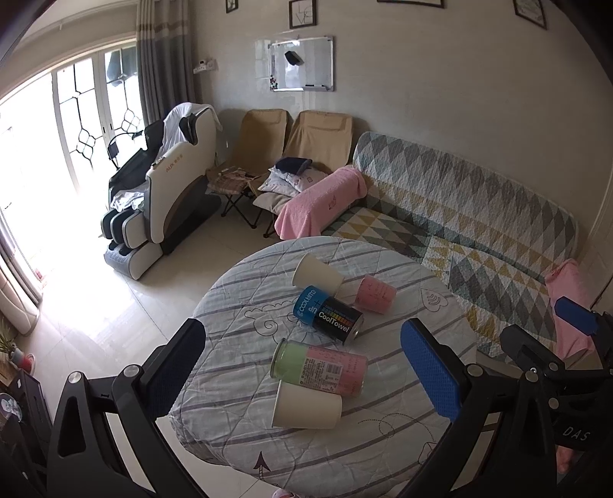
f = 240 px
Question: With one ping from a sonar on the camera, would it pick up the echo off the small pink cup @ [375, 296] after the one off the white paper cup @ [301, 407]?
Answer: yes

Question: If pixel rows were numbered from the bottom of the photo upward, which of the small pink cup @ [375, 296] or the white paper cup @ [301, 407] would sit on a lower-numbered row?
Answer: the white paper cup

